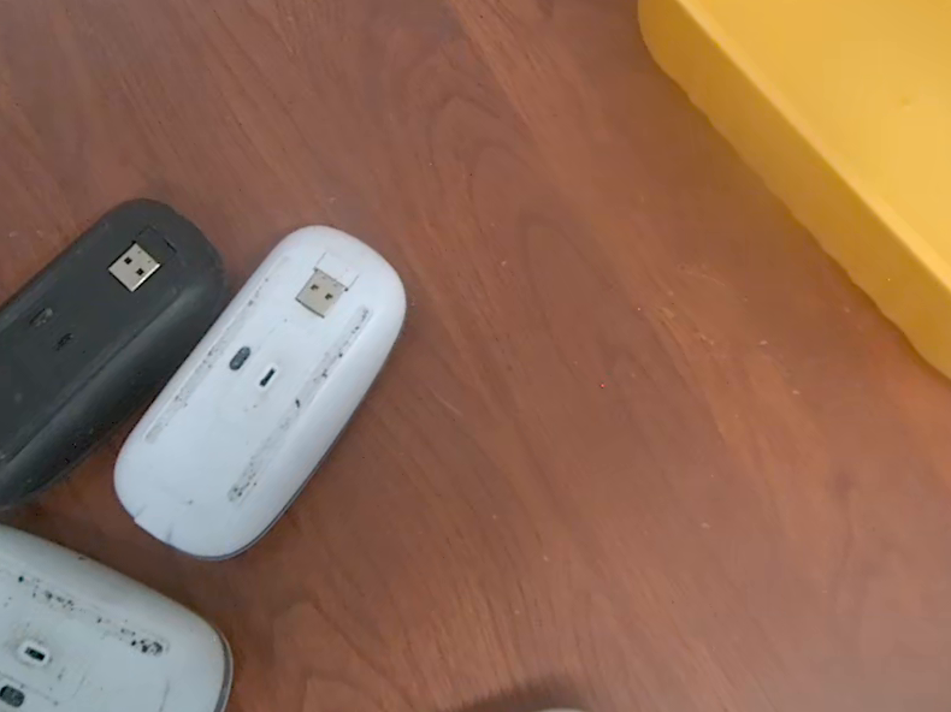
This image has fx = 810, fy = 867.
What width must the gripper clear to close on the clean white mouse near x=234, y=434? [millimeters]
My estimate is 54 millimeters.
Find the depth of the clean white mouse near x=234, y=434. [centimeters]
It's roughly 26.3 centimeters from the lens.
